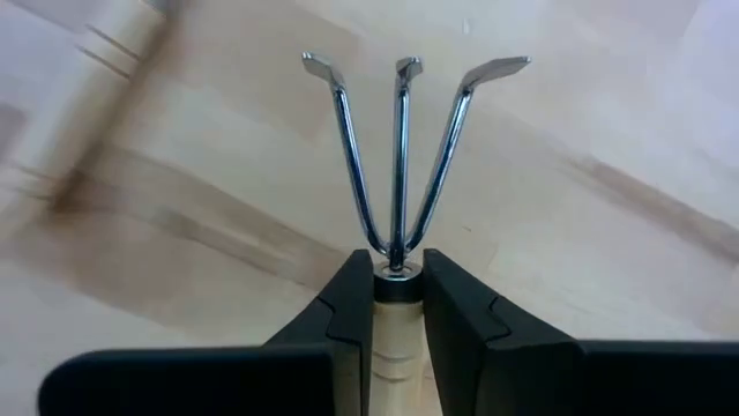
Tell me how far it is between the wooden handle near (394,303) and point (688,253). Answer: Approx. 14 cm.
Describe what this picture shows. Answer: A black gripper holds a small hand tool with three bent metal prongs and a wooden handle above a pale wood-look surface, with another blurry wooden piece at the left.
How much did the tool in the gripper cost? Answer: Can't tell from the photo.
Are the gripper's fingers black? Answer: Yes, they are.
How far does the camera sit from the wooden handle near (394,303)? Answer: Approx. 9 cm.
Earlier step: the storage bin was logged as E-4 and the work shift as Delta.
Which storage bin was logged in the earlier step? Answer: The storage bin was logged as E-4.
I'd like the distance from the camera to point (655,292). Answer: Approx. 15 cm.
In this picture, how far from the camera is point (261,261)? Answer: Approx. 14 cm.
